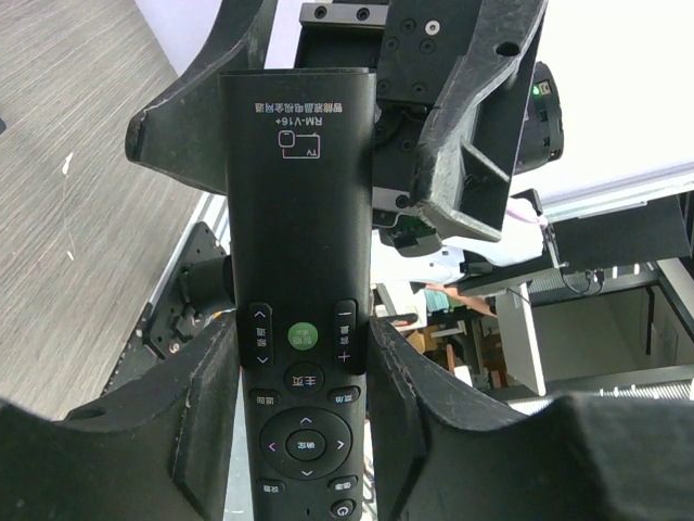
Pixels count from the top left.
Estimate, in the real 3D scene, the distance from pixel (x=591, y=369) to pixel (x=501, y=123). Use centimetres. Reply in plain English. As the crow flies, pixel (x=591, y=369) to pixel (x=501, y=123) is 490.5 cm.
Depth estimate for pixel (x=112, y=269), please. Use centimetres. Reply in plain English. The z-distance from the camera to pixel (x=112, y=269) is 44.0 cm.
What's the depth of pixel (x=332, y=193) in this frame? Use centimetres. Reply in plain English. From where the picture was taken, pixel (x=332, y=193) is about 12.4 cm away.
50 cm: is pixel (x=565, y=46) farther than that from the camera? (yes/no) yes
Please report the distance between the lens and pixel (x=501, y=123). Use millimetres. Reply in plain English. Looking through the camera, pixel (x=501, y=123) is about 182 mm away.
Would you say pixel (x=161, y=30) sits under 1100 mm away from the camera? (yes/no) yes
